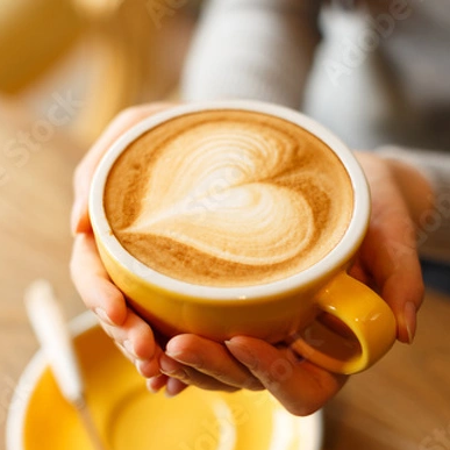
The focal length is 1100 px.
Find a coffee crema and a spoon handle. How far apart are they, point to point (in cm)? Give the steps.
Coffee crema: pixel (227, 198), depth ≈ 44.0 cm
Spoon handle: pixel (55, 338), depth ≈ 50.8 cm
Offset across the image ≈ 10.0 cm
Depth offset = 50.8 - 44.0 = 6.8 cm
Distance = √(offset across the image² + depth offset²) = √(10.0² + 6.8²) = 12.1 cm
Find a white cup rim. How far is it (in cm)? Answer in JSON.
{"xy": [240, 291], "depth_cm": 40.0}
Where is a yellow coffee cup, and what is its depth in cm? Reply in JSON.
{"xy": [266, 301], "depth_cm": 40.1}
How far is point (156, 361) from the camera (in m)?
0.439
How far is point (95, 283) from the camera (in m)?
0.432
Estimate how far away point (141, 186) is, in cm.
44.6
